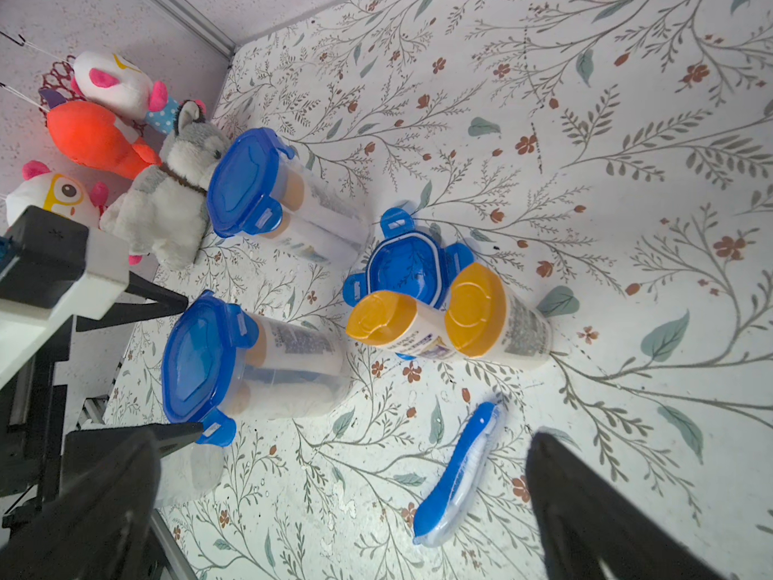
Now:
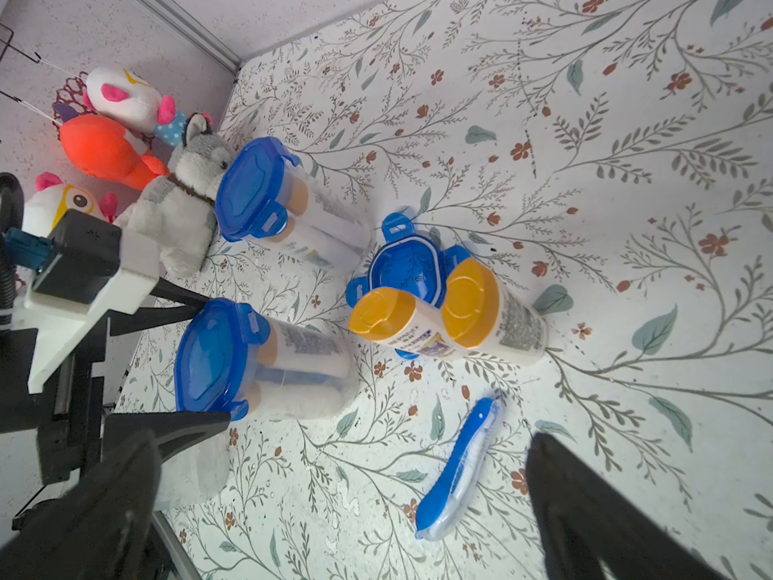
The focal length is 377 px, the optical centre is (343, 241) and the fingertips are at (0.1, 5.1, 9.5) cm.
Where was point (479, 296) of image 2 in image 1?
[485, 304]
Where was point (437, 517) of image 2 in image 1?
[436, 523]
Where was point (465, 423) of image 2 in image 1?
[465, 427]
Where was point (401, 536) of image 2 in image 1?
[398, 541]
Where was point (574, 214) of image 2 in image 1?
[582, 212]
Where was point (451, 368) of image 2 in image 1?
[451, 369]
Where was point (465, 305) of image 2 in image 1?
[470, 313]
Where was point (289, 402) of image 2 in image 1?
[281, 402]
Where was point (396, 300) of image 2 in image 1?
[396, 304]
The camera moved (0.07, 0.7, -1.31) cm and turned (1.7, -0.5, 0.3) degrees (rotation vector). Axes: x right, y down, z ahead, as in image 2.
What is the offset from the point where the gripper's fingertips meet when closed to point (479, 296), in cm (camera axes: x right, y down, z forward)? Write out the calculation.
Match in image 1: (485, 304)
Lens distortion: small
Corrected for the turn = (485, 304) rotated by (-1.7, 0.5, -0.3) degrees = (490, 315)
Disparity in y = 315 - 296 = 19 px
Pixels from centre = 315 - 241 = 74 px
Depth = (focal length * move down - pixels from centre * move ahead) / disparity = (377 * 0.7 - 74 * (-1.31)) / 19 = (263.9 - (-96.94)) / 19 = 360.84 / 19 = 19.0 cm
Right of the camera: about 6.9 cm
Down from the camera: about 2.6 cm
From the fingertips = (right, down, depth) - fingertips = (6.9, 2.6, 19.0) - (0.1, 5.1, 9.5) = (6.8, -2.5, 9.5) cm
Is that point where the fingertips would close? no
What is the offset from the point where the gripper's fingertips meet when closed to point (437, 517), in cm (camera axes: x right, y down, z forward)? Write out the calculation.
Match in image 1: (436, 523)
Lens distortion: small
Corrected for the turn = (436, 523) rotated by (-1.7, 0.5, -0.3) degrees = (443, 541)
Disparity in y = 541 - 517 = 24 px
Pixels from centre = 541 - 241 = 300 px
Depth = (focal length * move down - pixels from centre * move ahead) / disparity = (377 * 0.7 - 300 * (-1.31)) / 24 = (263.9 - (-393)) / 24 = 656.9 / 24 = 27.4 cm
Right of the camera: about 6.8 cm
Down from the camera: about 18.7 cm
From the fingertips = (right, down, depth) - fingertips = (6.8, 18.7, 27.4) - (0.1, 5.1, 9.5) = (6.7, 13.6, 17.9) cm
Is that point where the fingertips would close? no
